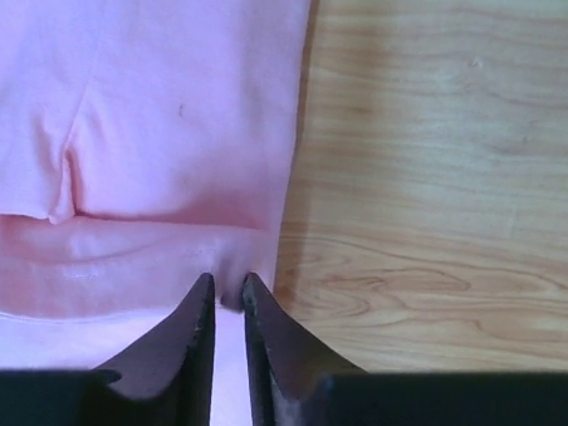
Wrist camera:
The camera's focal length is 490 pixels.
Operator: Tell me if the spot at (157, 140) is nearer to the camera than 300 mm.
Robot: yes
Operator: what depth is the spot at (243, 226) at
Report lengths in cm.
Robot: 17.3
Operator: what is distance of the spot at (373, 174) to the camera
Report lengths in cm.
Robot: 17.0
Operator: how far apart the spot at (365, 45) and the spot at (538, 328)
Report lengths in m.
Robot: 0.124
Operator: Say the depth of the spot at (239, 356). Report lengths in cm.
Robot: 19.2
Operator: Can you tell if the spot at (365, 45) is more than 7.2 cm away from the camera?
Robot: yes
